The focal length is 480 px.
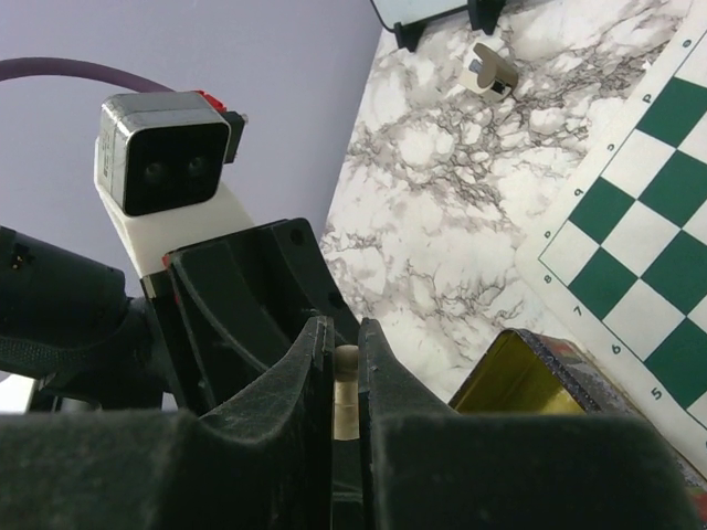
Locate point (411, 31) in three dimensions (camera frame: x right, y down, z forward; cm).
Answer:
(7.4, -29.6, 60.5)

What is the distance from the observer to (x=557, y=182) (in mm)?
368

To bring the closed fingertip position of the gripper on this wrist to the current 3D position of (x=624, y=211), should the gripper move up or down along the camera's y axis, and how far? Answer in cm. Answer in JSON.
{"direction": "up", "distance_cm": 5.5}

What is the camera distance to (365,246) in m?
0.613

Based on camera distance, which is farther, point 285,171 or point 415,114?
point 285,171

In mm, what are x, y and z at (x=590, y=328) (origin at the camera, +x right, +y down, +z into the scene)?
(158, 42, 314)

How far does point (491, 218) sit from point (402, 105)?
256 mm

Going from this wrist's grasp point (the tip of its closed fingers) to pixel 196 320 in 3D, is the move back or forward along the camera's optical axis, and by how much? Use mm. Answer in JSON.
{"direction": "forward", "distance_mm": 33}

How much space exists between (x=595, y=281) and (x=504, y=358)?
0.266 feet

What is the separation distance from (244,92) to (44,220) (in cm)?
32.1

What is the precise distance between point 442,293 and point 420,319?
39 millimetres

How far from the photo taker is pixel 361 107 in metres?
0.720

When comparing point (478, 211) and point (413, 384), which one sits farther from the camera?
point (478, 211)

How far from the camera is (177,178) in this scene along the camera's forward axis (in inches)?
7.58

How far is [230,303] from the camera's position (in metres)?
0.179

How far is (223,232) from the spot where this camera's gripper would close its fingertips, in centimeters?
9.1

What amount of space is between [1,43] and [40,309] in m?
0.541

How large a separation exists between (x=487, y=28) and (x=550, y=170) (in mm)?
195

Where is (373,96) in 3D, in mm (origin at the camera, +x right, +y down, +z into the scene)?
(30, -243, 692)

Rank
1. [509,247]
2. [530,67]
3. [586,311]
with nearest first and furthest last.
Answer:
1. [586,311]
2. [509,247]
3. [530,67]

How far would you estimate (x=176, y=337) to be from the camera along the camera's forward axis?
19.6cm

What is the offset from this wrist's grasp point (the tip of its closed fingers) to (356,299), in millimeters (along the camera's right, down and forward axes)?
(5, 24, 452)

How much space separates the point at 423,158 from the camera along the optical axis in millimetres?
542

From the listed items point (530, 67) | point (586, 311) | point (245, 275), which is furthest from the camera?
point (530, 67)

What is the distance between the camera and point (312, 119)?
0.755 metres

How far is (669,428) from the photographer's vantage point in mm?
257

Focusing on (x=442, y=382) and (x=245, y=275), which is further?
(x=442, y=382)
